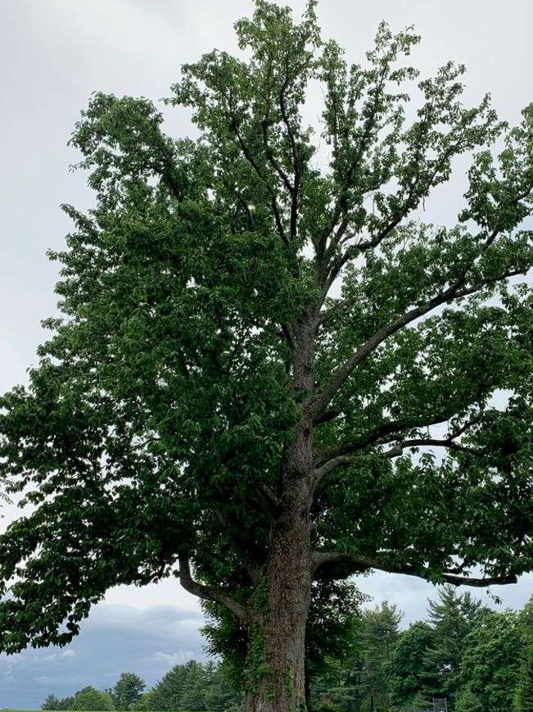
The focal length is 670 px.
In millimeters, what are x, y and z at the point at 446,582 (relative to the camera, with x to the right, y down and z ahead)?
(4934, 6193, 17894)

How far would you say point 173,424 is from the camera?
15181 millimetres

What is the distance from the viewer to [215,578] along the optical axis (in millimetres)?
22941

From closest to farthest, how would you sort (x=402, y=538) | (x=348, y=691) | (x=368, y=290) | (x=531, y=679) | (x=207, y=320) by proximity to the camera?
(x=207, y=320) < (x=402, y=538) < (x=368, y=290) < (x=531, y=679) < (x=348, y=691)

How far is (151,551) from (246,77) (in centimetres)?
1357

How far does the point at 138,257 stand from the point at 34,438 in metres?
6.04

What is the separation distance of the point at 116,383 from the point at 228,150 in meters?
7.79

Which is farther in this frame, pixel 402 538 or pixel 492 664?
pixel 492 664

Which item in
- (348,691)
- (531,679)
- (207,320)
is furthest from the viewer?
(348,691)

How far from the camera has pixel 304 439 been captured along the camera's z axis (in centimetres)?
1909

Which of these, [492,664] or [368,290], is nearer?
[368,290]

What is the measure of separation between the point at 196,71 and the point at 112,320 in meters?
8.07

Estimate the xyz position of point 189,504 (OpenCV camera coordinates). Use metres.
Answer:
(-1.95, 3.76, 16.81)

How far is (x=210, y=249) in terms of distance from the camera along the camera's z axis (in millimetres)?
16127

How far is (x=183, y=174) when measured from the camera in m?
19.4

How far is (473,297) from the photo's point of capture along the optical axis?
20828 mm

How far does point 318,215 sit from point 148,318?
338 inches

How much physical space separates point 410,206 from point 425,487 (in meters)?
9.05

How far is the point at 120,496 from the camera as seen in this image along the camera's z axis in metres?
18.0

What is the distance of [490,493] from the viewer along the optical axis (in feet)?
54.9

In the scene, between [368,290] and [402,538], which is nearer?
[402,538]

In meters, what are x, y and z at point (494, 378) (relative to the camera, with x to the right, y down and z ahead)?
(6.06, 0.59, 17.54)

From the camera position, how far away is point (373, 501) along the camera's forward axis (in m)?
18.3
